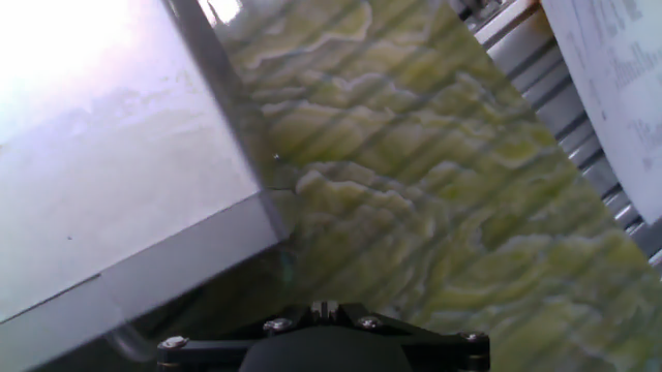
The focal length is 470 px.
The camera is 0.48m above the countertop.
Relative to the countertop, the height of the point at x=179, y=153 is 0.27m.
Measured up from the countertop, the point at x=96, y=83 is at 0.27m.
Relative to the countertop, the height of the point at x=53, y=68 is 0.27m.
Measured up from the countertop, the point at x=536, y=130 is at 0.00m.
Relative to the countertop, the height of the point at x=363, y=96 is 0.00m.
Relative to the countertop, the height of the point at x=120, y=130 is 0.27m.
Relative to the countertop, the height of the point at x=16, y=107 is 0.27m.
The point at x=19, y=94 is 0.27m above the countertop.
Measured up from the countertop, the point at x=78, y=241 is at 0.27m.
